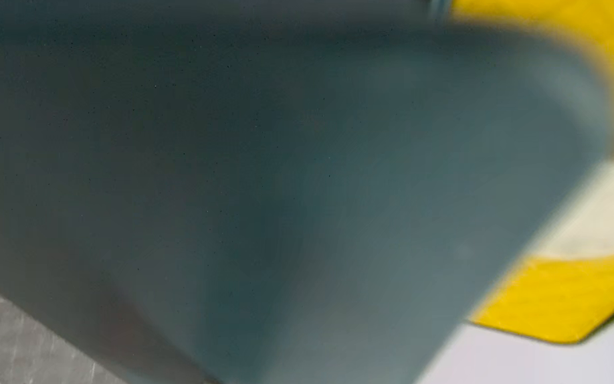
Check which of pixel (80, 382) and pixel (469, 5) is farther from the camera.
pixel (80, 382)

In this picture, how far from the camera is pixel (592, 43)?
9.2 centimeters

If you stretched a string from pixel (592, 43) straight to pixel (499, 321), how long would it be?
12.9 centimeters

